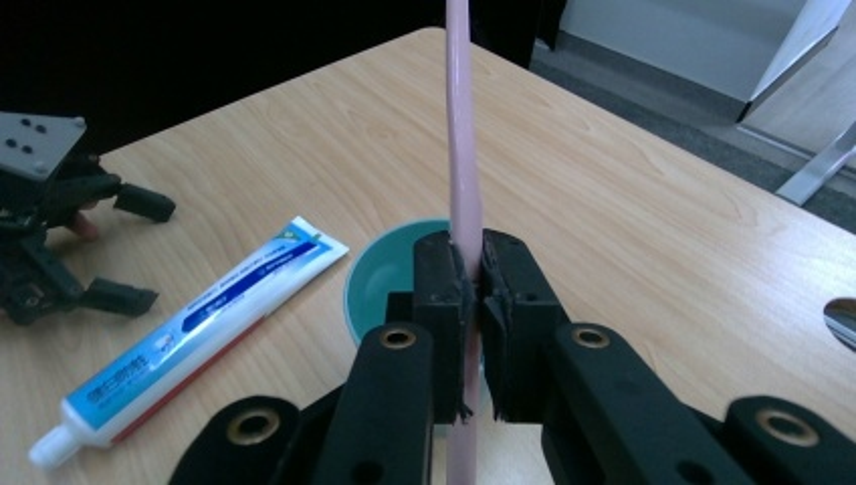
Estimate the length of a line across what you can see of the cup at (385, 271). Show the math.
True size ~ 6.6 cm
Endpoints: (346, 317), (432, 218)
Apparent size = sqrt((432 - 346)**2 + (317 - 218)**2) = 131 px
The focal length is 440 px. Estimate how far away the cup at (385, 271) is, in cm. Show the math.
Distance from the camera = focal length * true size / apparent size = 440 * 6.6 / 131 = 22.2 cm
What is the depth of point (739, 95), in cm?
135.2
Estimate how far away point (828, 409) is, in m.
0.26
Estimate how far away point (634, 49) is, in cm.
151.2
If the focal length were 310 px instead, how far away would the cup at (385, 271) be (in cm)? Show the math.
Distance from the camera = focal length * true size / apparent size = 310 * 6.6 / 131 = 15.6 cm
